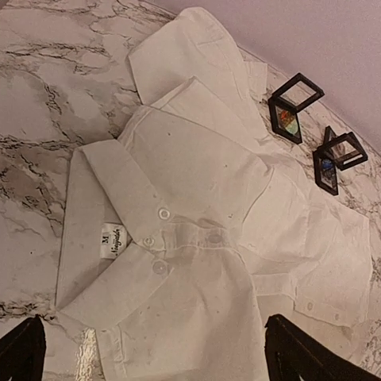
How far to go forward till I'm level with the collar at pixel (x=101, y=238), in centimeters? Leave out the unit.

14.6

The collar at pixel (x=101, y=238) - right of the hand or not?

no

